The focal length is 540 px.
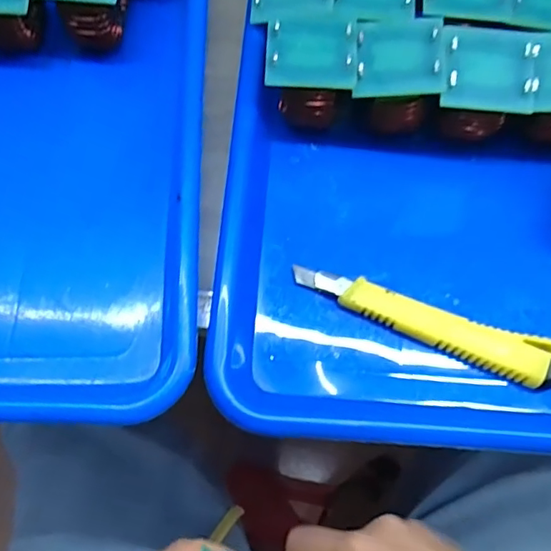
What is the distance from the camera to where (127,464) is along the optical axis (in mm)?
487

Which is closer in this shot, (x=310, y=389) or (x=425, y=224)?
(x=310, y=389)

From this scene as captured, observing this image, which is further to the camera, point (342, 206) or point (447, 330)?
point (342, 206)

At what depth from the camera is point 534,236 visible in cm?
29.3

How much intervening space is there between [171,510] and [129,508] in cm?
3.7

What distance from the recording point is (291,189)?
298 millimetres

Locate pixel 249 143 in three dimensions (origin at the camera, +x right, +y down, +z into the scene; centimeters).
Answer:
(-1.4, -7.0, 28.4)

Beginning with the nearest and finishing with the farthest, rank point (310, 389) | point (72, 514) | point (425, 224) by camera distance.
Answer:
point (310, 389), point (425, 224), point (72, 514)

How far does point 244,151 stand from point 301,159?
0.133 feet

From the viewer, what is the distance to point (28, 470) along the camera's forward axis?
500 mm

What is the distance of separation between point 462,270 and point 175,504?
1.093ft

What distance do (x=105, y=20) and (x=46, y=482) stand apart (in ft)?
1.282

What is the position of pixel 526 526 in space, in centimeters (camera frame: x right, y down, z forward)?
(17.5, 17.5, 37.1)

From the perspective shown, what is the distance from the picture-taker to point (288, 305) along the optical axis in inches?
10.83

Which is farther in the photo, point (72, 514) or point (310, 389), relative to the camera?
point (72, 514)

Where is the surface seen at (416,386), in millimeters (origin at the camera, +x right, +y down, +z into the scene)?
(68, 54, 259)

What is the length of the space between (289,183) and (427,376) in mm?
127

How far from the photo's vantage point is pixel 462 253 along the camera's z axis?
0.948 feet

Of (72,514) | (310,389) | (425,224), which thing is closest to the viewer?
(310,389)

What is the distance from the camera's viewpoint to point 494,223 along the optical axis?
0.967 feet

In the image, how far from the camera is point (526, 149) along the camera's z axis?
0.311 meters

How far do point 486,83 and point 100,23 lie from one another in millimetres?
218

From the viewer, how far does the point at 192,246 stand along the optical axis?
263 mm
